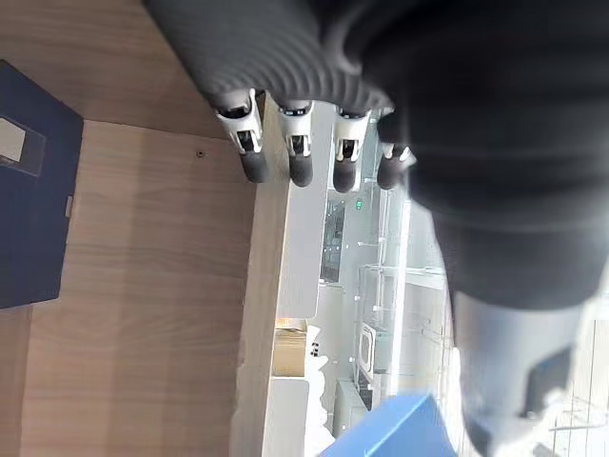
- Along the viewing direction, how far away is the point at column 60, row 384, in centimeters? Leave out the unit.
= 34.6
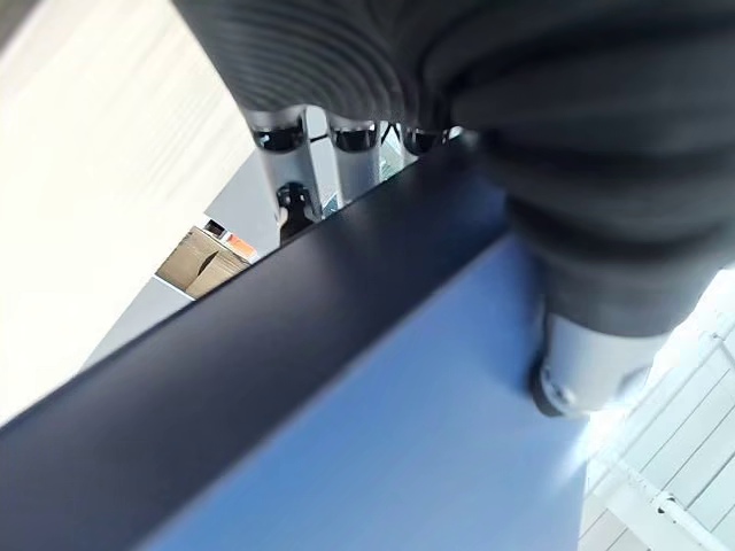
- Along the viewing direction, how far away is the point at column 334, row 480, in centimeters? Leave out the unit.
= 6.1
